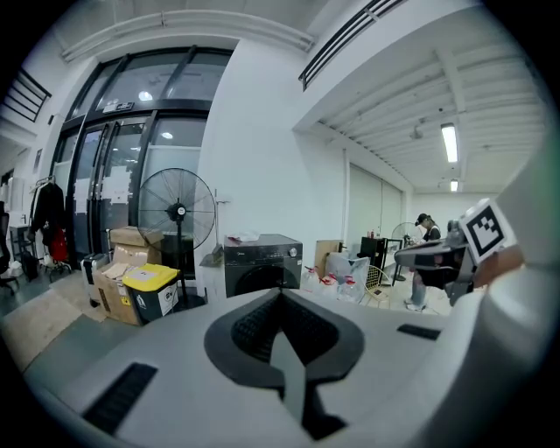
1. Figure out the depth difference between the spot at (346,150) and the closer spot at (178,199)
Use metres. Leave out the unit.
1.17
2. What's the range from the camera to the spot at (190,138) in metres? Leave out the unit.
1.54
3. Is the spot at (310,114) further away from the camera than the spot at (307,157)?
no
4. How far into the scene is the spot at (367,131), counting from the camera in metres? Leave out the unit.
1.84
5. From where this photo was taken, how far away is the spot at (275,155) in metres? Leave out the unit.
1.71
